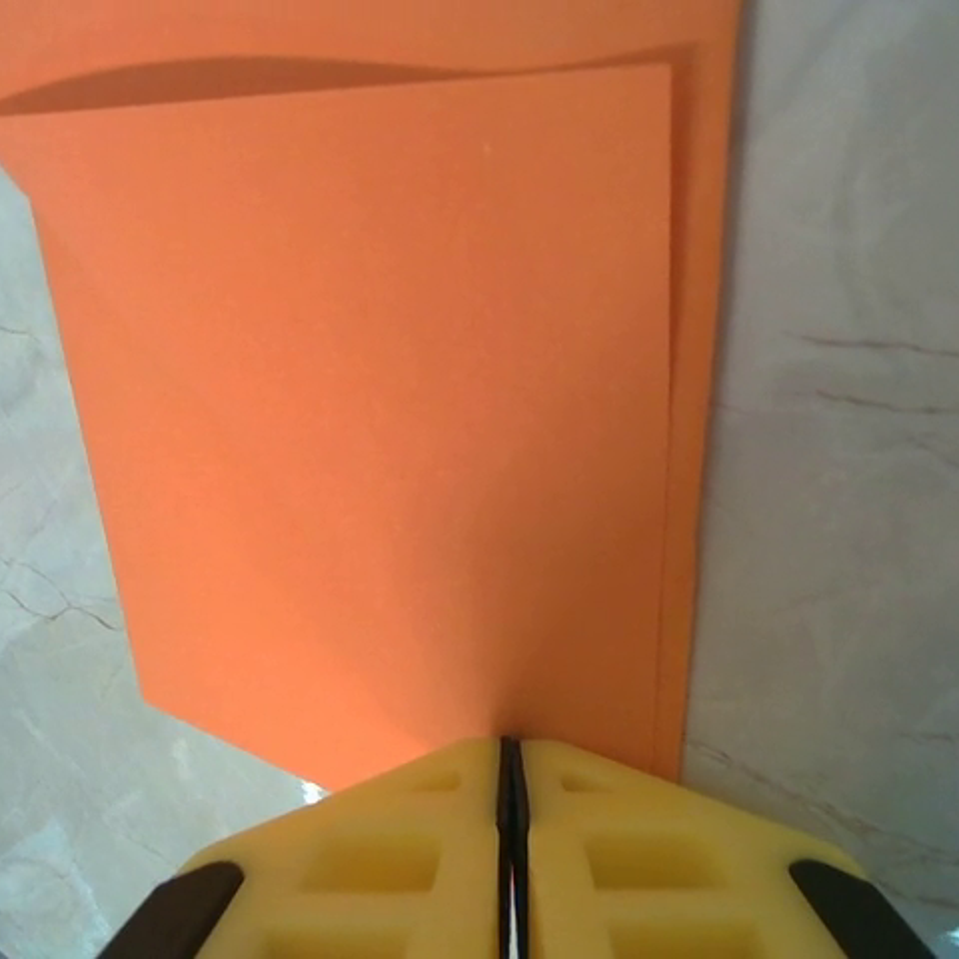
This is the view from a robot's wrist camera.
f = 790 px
Q1. Horizontal and vertical move so the jaws point at the orange paper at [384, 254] (cm)?
A1. left 1.3 cm, up 5.8 cm

Q2. what is distance of the orange paper to the camera
(in cm)
A2. 7.8 cm

